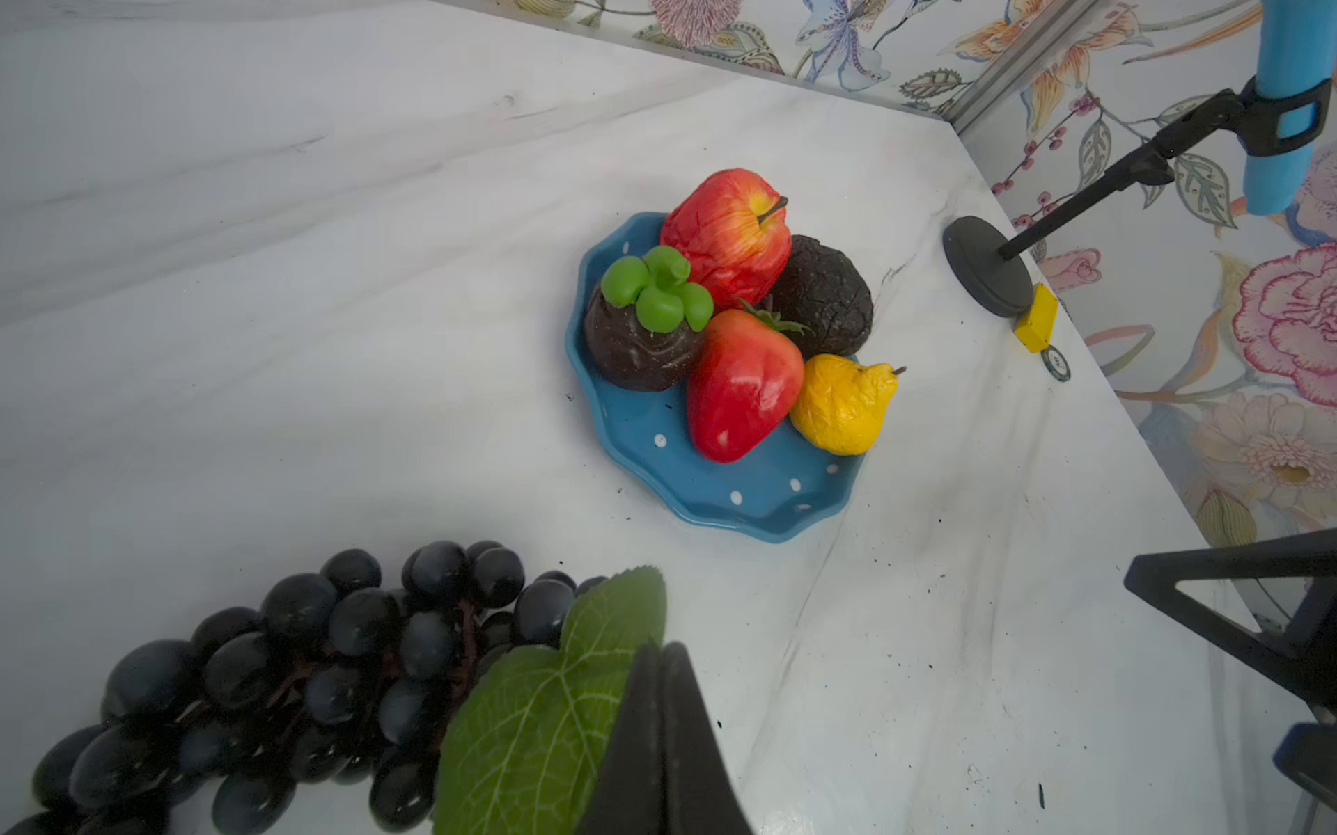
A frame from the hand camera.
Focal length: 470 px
**If the leaf @ (1200, 178) were moved to the other side of the avocado @ (819, 293), which way would it travel in the picture, left or right?
A) left
B) right**
A

**If someone pokes the right side of the leaf @ (1200, 178) from the camera's perspective, does it slide closer or farther with respect to the strawberry @ (745, 384)?
A) farther
B) closer**
B

**Suppose we store range-from-camera for the leaf @ (1200, 178) and the strawberry @ (745, 384). Which gets the minimum of the two ranges, the strawberry @ (745, 384) or the leaf @ (1200, 178)?
A) the strawberry
B) the leaf**
A

**For an observer way out past the strawberry @ (745, 384) and the leaf @ (1200, 178), facing the camera, which would be the foreground object, the leaf @ (1200, 178) or the strawberry @ (745, 384)?
A) the leaf
B) the strawberry**
A

